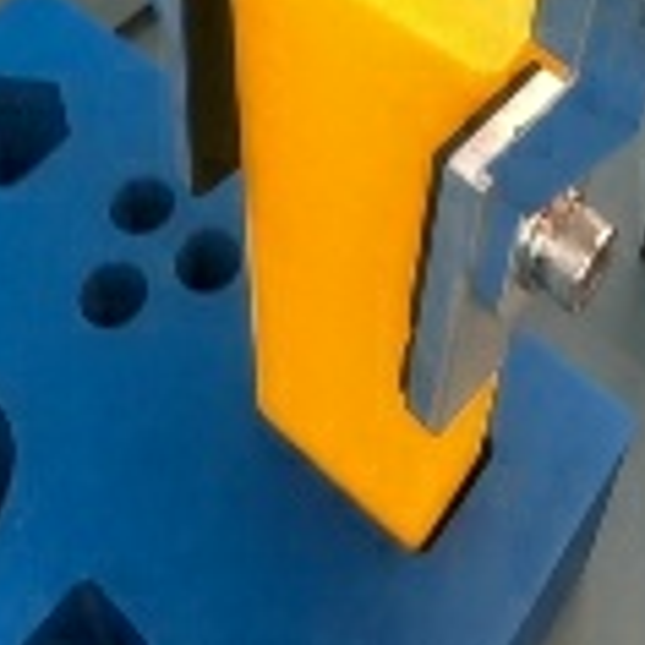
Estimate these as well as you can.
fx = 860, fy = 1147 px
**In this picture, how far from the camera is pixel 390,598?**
about 180 millimetres

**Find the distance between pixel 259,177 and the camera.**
about 153 millimetres

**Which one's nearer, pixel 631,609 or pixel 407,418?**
pixel 407,418

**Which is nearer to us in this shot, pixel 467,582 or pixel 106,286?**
pixel 467,582

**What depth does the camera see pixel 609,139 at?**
about 97 millimetres

